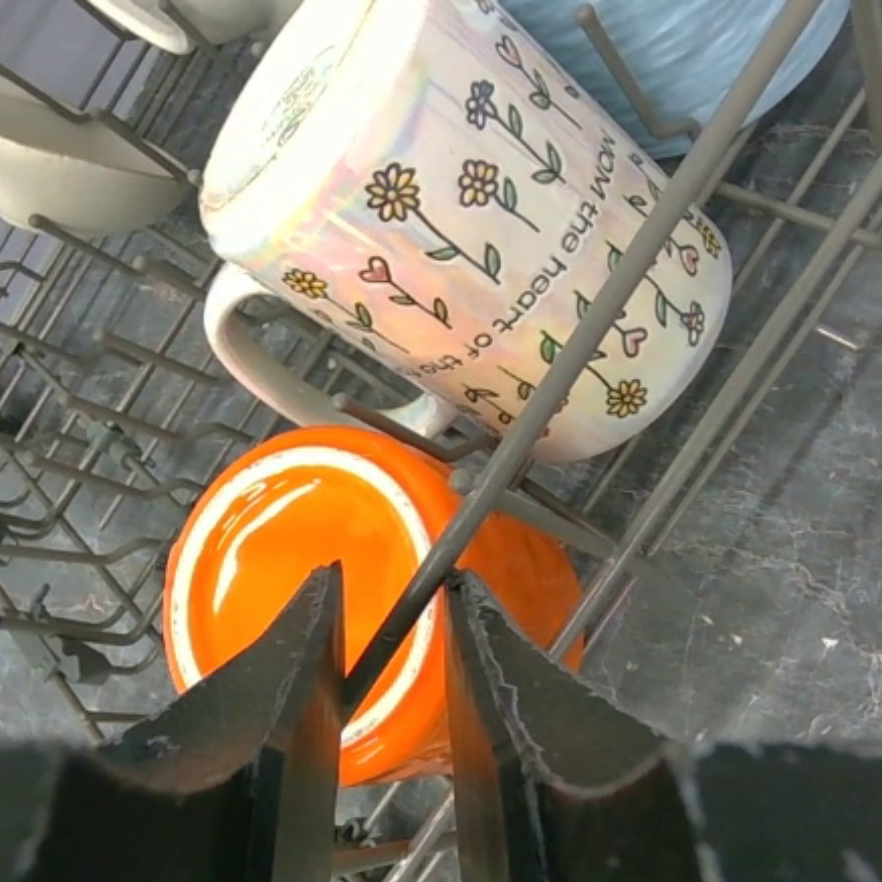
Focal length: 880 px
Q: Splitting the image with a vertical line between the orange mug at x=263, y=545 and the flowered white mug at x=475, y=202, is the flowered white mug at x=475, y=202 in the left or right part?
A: right
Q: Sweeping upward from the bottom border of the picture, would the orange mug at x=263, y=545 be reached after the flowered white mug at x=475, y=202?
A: no
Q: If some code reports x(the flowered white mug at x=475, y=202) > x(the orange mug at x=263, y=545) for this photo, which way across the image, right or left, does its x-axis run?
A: right
